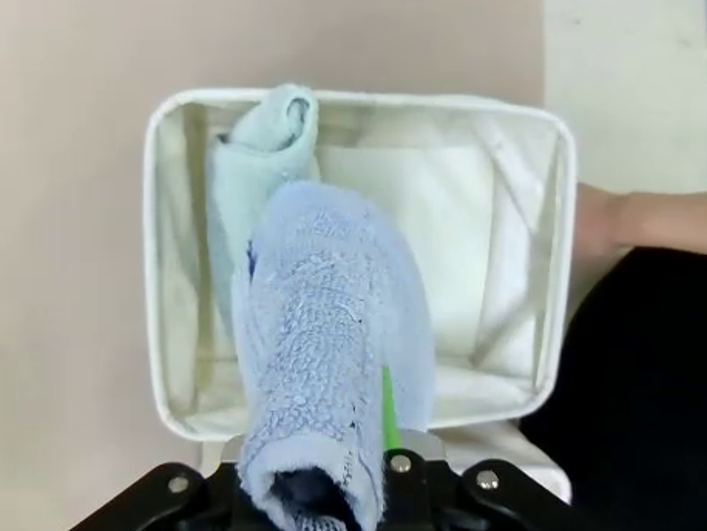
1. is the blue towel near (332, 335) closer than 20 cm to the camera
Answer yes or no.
yes
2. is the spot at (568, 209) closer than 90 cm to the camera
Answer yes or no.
yes
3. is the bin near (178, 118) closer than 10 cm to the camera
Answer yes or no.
no
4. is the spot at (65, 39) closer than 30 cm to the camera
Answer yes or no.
no
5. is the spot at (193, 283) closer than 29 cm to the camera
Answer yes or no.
no
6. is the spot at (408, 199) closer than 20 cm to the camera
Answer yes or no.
no
